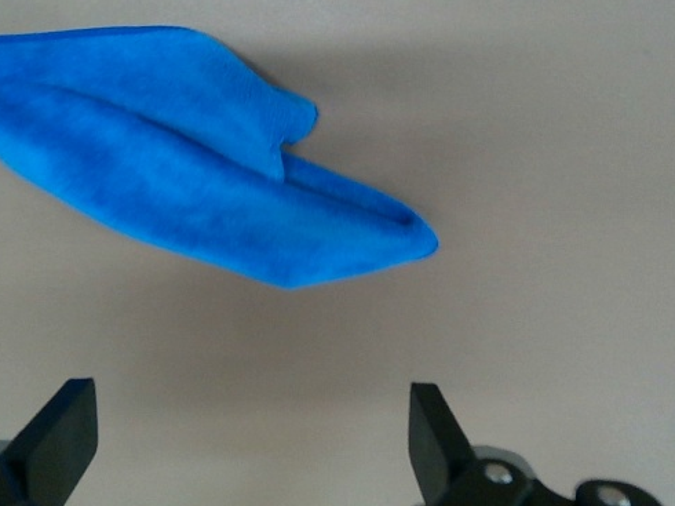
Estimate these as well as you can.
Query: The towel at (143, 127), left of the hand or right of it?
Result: Left
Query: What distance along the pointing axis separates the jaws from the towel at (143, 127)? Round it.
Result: Approx. 19 cm
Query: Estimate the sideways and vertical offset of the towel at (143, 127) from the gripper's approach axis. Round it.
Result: Left 8 cm, then up 8 cm
